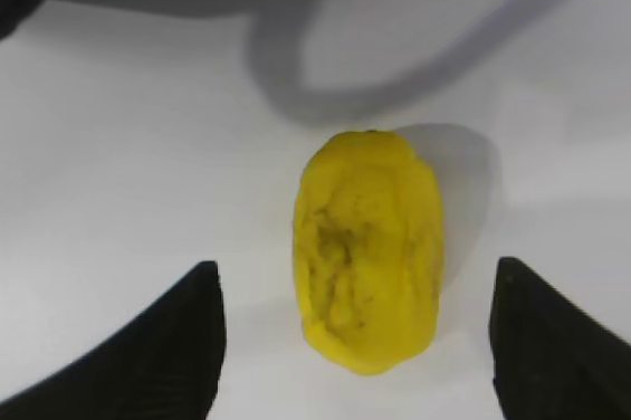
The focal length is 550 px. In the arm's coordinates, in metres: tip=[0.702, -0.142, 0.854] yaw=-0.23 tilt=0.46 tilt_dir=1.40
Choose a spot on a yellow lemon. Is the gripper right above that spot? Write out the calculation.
Yellow lemon: at (369, 227)
Spot straight below the gripper: (355, 281)
Error right in the image: about 0.004 m
Error up in the image: about 0.014 m
Image right, in the arm's axes = (cos(yaw), sin(yaw)) = (cos(-0.23), sin(-0.23)) = (0.974, -0.228)
Image up, in the arm's axes = (-sin(yaw), cos(yaw)) = (0.228, 0.974)
Move = error right * image right + error up * image up = 0.004 * (0.974, -0.228) + 0.014 * (0.228, 0.974) = (0.007, 0.013) m
Target = tip + move = (0.702, -0.142) + (0.007, 0.013) = (0.709, -0.129) m
Distance to move = sqrt(0.007^2 + 0.013^2) = 0.015 m
Lined up (within 0.02 m)? 0.015 < 0.02, so yes
